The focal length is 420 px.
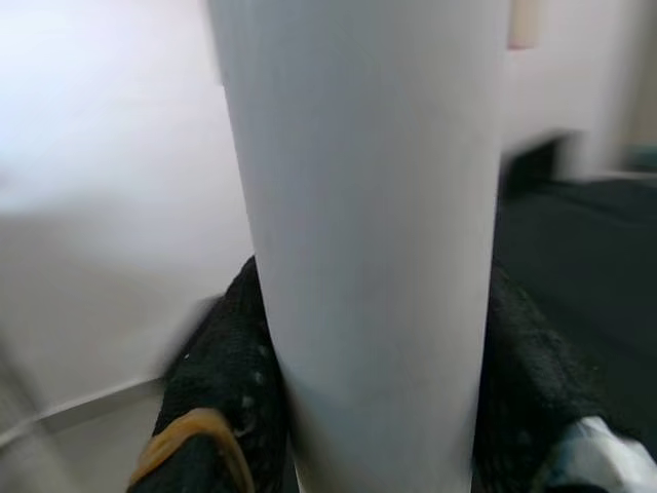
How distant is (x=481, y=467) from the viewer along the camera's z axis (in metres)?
0.07

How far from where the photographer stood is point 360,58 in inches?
1.90

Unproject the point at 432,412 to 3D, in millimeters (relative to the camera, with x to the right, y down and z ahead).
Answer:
(15, 24, 58)

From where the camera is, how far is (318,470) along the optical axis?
0.219 feet

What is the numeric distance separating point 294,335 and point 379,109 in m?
0.03

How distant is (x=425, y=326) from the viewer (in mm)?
54

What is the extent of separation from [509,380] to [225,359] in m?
0.04

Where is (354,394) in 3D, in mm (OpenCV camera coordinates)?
(4, 21, 57)

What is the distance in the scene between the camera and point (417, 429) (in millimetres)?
59

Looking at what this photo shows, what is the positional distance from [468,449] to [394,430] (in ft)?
0.05

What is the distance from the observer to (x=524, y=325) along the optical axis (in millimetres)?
61

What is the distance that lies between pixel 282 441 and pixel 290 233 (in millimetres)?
34

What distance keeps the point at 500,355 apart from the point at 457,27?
0.145 ft

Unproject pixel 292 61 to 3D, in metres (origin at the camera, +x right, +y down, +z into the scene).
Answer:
(-0.004, -0.022, 0.050)

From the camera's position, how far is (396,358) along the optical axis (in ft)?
0.18

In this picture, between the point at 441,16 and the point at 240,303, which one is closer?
the point at 441,16

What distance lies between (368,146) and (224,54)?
0.02 m

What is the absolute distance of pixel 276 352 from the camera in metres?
0.06

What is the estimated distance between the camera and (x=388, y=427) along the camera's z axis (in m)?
0.06
